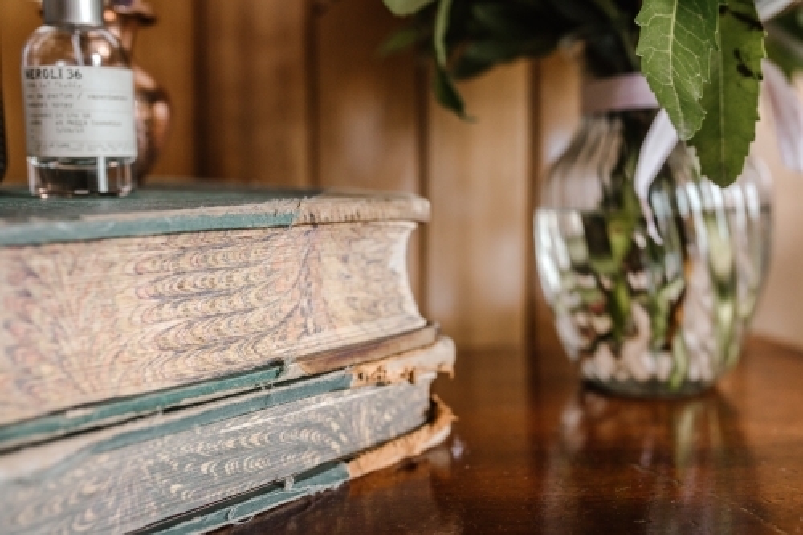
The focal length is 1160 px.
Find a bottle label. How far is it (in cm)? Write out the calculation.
Pixel: (79, 111)
Opposite edges: (26, 103), (134, 121)
Size in pixels = √((134 − 26)² + (121 − 103)²) = 109 px
True size ≈ 4.6 cm
Depth = focal length × true size / size in pixels = 1160 × 4.6 / 109 = 49.0 cm
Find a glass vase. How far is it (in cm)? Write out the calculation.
Pixel: (648, 278)
Opposite edges: (606, 114), (689, 394)
Size in pixels = √((689 − 606)² + (394 − 114)²) = 292 px
True size ≈ 14.5 cm
Depth = focal length × true size / size in pixels = 1160 × 14.5 / 292 = 57.6 cm
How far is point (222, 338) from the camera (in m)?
0.440
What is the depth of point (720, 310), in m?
0.574
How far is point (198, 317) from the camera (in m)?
0.435
